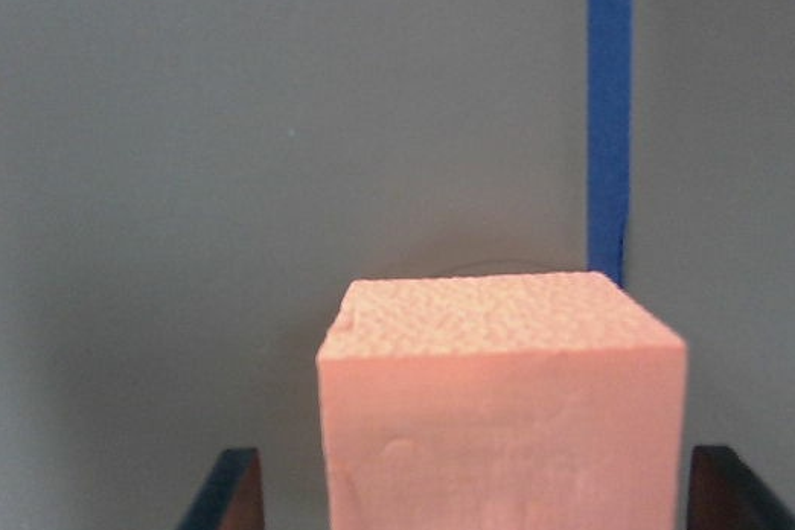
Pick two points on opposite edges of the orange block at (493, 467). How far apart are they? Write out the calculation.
Actual size: about 5.8 cm
Endpoints: (326, 467), (678, 467)
Size in the image = 678 - 326 = 352 px
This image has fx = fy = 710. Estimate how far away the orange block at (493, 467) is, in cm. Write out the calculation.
Distance from the camera = focal length * actual size / size in the image = 710 * 5.8 / 352 = 11.7 cm
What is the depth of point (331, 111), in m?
0.17
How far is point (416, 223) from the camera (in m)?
0.17
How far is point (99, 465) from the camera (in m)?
0.18
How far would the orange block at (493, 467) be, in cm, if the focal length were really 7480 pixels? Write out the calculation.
Distance from the camera = focal length * actual size / size in the image = 7480 * 5.8 / 352 = 123.2 cm
